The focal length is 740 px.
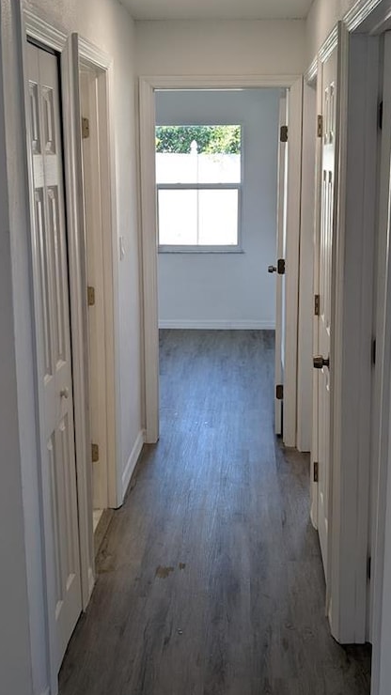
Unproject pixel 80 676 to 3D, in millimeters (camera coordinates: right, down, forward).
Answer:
(-388, 1109, 2618)

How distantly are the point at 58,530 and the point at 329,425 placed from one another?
1.03 metres

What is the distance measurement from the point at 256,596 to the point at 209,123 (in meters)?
4.93

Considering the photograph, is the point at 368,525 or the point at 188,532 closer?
the point at 368,525

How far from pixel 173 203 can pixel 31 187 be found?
517 centimetres

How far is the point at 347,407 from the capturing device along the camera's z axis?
2.52 m

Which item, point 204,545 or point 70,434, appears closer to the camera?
point 70,434

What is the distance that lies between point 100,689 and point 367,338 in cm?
146

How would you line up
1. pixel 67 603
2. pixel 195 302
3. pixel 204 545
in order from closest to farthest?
pixel 67 603, pixel 204 545, pixel 195 302

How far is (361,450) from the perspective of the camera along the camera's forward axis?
2.56 meters

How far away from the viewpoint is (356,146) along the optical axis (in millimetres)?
2298

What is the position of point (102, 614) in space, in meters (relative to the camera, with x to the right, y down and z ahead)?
(-0.35, 1.02, 2.95)

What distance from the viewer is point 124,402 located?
12.7 feet

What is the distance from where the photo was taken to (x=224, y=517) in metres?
3.68

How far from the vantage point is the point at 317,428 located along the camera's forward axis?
132 inches

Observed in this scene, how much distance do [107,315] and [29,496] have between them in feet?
4.65

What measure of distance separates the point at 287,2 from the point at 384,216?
1.73 metres

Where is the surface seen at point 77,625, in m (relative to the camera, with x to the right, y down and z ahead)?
(-0.44, 1.03, 2.88)

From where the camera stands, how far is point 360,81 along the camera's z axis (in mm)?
2258

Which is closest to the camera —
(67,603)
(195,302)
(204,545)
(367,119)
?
(367,119)

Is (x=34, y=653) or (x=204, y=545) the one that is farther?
(x=204, y=545)

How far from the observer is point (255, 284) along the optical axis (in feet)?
23.7

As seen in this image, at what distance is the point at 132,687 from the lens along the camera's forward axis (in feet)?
8.41
